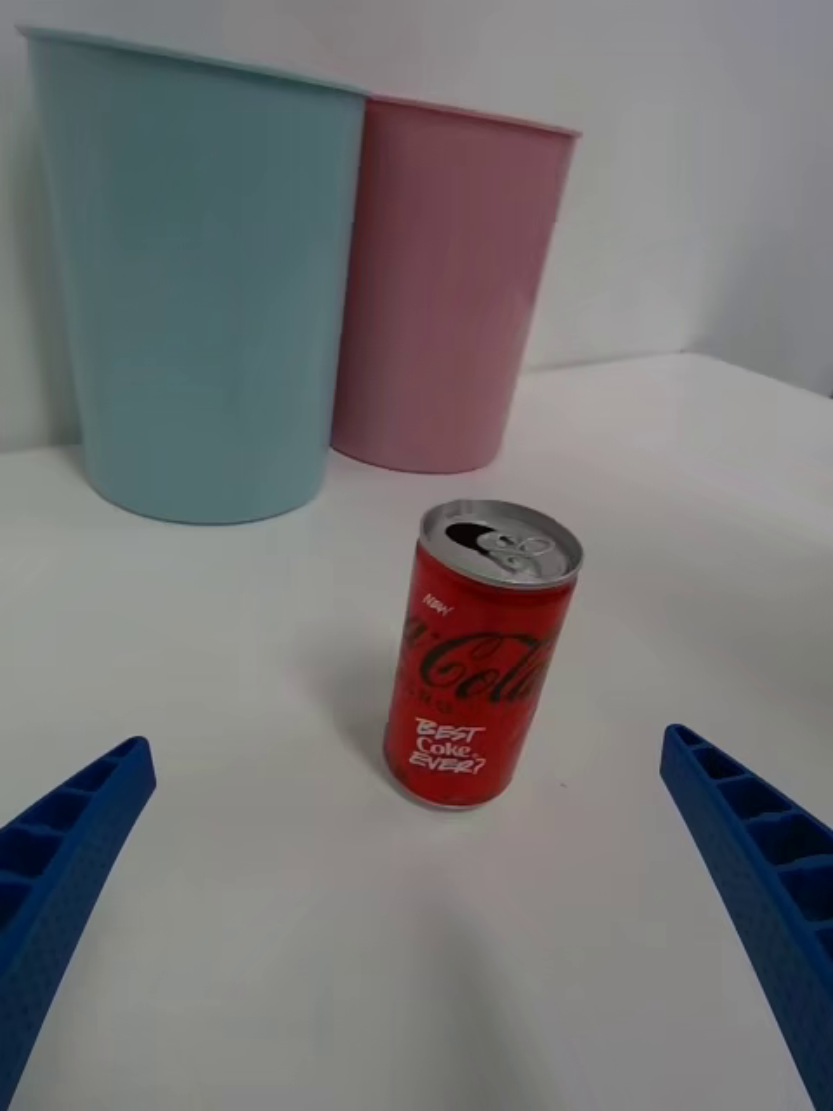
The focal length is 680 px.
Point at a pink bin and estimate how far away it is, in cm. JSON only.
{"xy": [446, 289], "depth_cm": 41.6}
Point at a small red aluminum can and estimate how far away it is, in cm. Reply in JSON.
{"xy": [478, 660], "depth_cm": 21.0}
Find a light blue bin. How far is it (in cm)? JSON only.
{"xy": [186, 289], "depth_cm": 31.9}
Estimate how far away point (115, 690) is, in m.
0.28
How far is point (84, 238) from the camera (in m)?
0.32
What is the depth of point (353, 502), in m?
0.44
